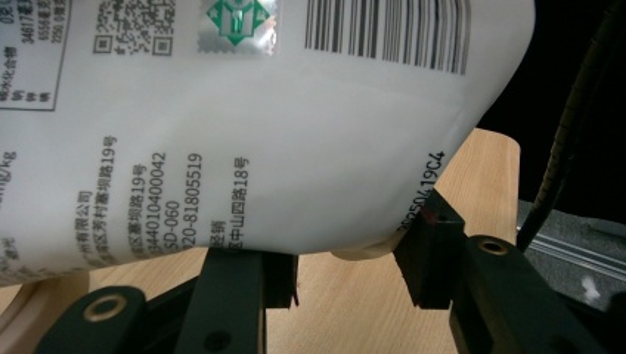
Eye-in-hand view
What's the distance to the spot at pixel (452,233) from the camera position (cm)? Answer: roughly 7.2 cm
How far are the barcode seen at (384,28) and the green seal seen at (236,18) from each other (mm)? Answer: roughly 28 mm
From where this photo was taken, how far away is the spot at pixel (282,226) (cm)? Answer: roughly 6.6 cm
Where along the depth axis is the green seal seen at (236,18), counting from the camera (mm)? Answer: roughly 60 mm
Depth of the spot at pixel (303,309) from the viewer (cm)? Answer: roughly 18.1 cm
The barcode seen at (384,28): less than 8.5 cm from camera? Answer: yes
